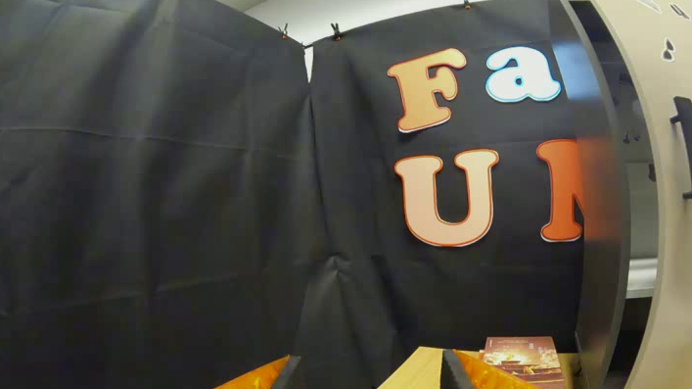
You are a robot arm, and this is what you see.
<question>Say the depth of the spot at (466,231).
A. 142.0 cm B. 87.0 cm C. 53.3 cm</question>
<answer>B. 87.0 cm</answer>
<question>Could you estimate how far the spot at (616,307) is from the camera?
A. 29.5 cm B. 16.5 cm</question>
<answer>A. 29.5 cm</answer>
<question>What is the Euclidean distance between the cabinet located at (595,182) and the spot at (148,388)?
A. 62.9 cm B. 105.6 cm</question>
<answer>B. 105.6 cm</answer>
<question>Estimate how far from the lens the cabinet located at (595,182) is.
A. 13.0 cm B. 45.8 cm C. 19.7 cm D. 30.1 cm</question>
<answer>B. 45.8 cm</answer>
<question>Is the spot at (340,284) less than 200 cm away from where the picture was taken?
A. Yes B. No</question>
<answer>A. Yes</answer>
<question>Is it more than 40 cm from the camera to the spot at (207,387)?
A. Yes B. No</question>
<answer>A. Yes</answer>
